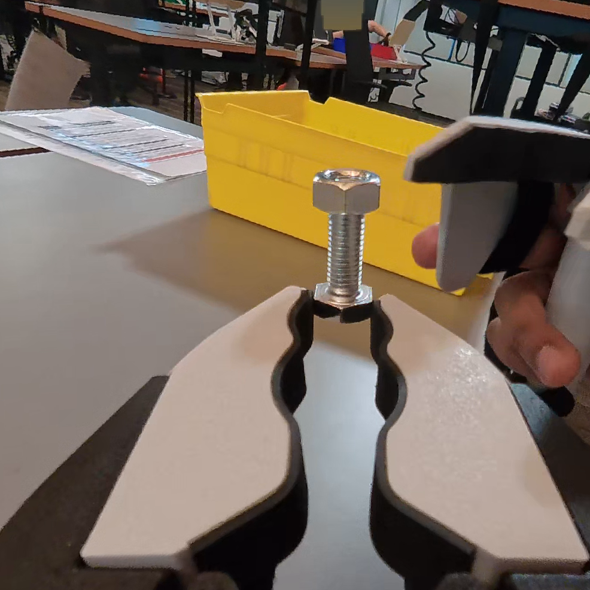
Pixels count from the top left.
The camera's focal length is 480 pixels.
The distance of the silver hex bolt at column 344, row 229 from the yellow bin at column 304, row 154 is about twelve inches.
Relative to the camera, the yellow bin at column 304, row 154 sits at a depth of seventeen inches.
The depth of the point at column 400, row 127 exceeds that of the point at column 496, row 385 by nineteen inches.
The distance of the point at column 400, row 127 from the nut at column 341, row 294 is about nineteen inches.
Between the point at column 221, row 359 and the silver hex bolt at column 344, row 229, the one more in the foreground is the point at column 221, row 359.
The range from the camera to the nut at column 341, row 294 is five inches.
The point at column 54, row 480 appears at a camera distance of three inches.
Of the pair the point at column 497, row 187 and the point at column 133, row 45, the one farther out is the point at column 133, row 45.
